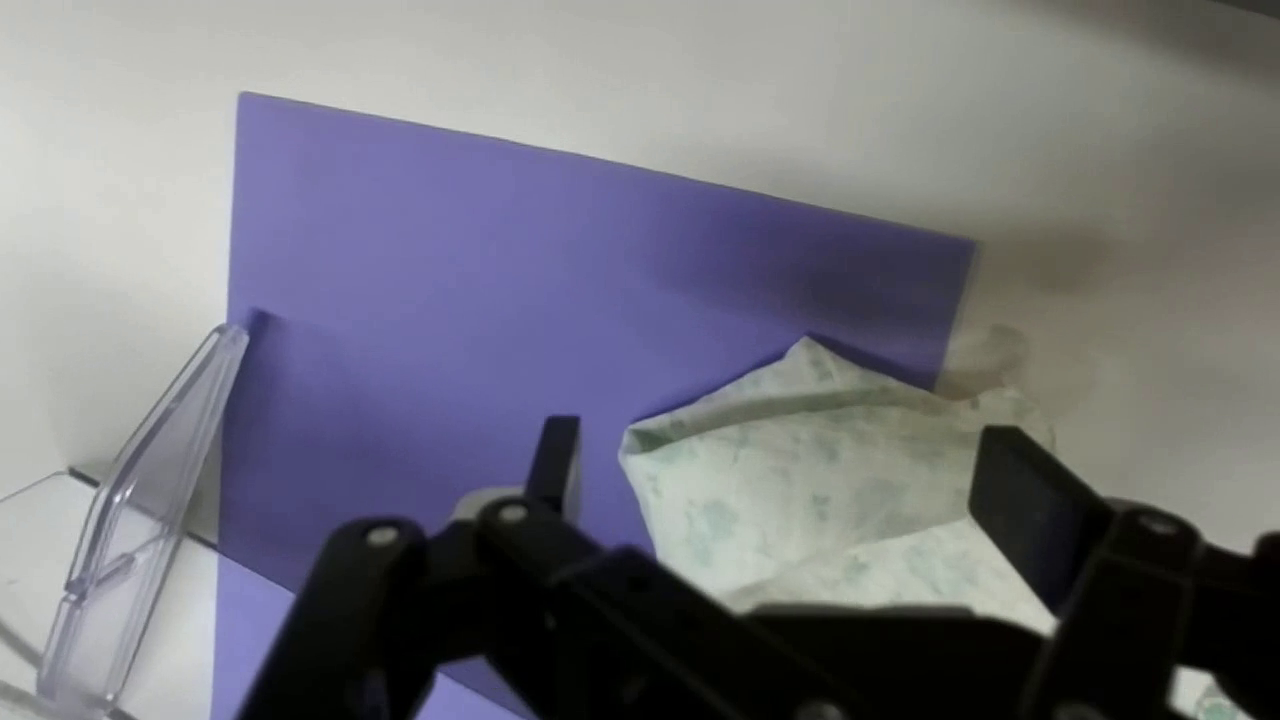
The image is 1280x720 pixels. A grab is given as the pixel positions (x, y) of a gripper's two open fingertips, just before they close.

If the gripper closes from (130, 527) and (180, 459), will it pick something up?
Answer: No

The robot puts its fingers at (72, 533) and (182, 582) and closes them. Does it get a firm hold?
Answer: Yes

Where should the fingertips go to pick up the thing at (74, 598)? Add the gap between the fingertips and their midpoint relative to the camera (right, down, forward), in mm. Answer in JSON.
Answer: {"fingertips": [[94, 475], [215, 537]], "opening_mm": 50, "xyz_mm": [-182, 54, 274]}

